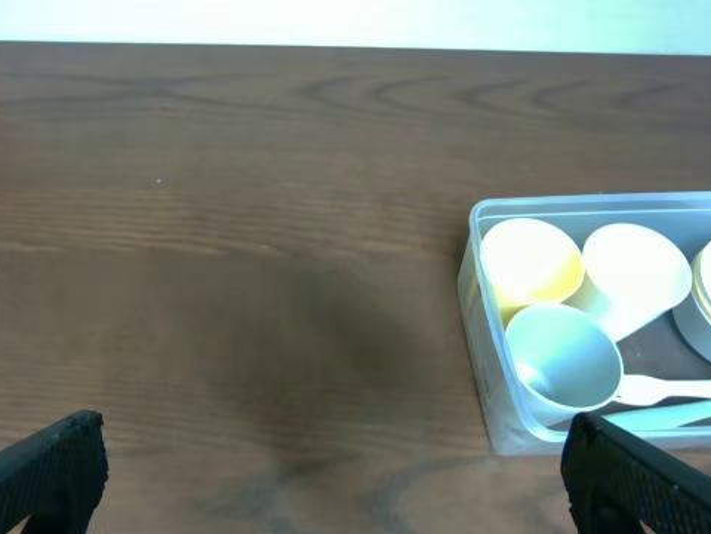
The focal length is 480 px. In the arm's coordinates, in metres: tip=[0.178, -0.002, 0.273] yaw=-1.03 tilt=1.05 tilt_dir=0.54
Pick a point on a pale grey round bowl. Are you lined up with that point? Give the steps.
Pale grey round bowl: pixel (698, 331)
Spot straight below the gripper: below the picture
Offset right in the picture ≈ 0.302 m
Offset up in the picture ≈ 0.151 m
Picture right, in the arm's axes = (cos(yaw), sin(yaw)) = (cos(-1.03), sin(-1.03)) = (0.515, -0.857)
Picture up, in the arm's axes = (-sin(yaw), cos(yaw)) = (0.857, 0.515)
Move = offset right × picture right + offset up × picture up = 0.302 × (0.515, -0.857) + 0.151 × (0.857, 0.515) = (0.285, -0.181) m
New position = tip + move = (0.178, -0.002) + (0.285, -0.181) = (0.463, -0.183) m
Length of the move = √(0.285² + (-0.181)²) = 0.338 m
Lined up (within 0.02 m)? 0.338 ≥ 0.02, so no
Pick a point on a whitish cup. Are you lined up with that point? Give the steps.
Whitish cup: pixel (639, 279)
Spot straight below the gripper: below the picture
Offset right in the picture ≈ 0.230 m
Offset up in the picture ≈ 0.165 m
Picture right, in the arm's axes = (cos(yaw), sin(yaw)) = (cos(-1.03), sin(-1.03)) = (0.515, -0.857)
Picture up, in the arm's axes = (-sin(yaw), cos(yaw)) = (0.857, 0.515)
Move = offset right × picture right + offset up × picture up = 0.230 × (0.515, -0.857) + 0.165 × (0.857, 0.515) = (0.260, -0.112) m
New position = tip + move = (0.178, -0.002) + (0.260, -0.112) = (0.438, -0.114) m
Length of the move = √(0.260² + (-0.112)²) = 0.283 m
Lined up (within 0.02 m)? 0.283 ≥ 0.02, so no
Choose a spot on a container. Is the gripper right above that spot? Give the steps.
Container: pixel (691, 215)
Spot straight below the gripper: below the picture
Offset right in the picture ≈ 0.304 m
Offset up in the picture ≈ 0.237 m
Picture right, in the arm's axes = (cos(yaw), sin(yaw)) = (cos(-1.03), sin(-1.03)) = (0.515, -0.857)
Picture up, in the arm's axes = (-sin(yaw), cos(yaw)) = (0.857, 0.515)
Move = offset right × picture right + offset up × picture up = 0.304 × (0.515, -0.857) + 0.237 × (0.857, 0.515) = (0.360, -0.138) m
New position = tip + move = (0.178, -0.002) + (0.360, -0.138) = (0.538, -0.140) m
Length of the move = √(0.360² + (-0.138)²) = 0.386 m
Lined up (within 0.02 m)? 0.386 ≥ 0.02, so no
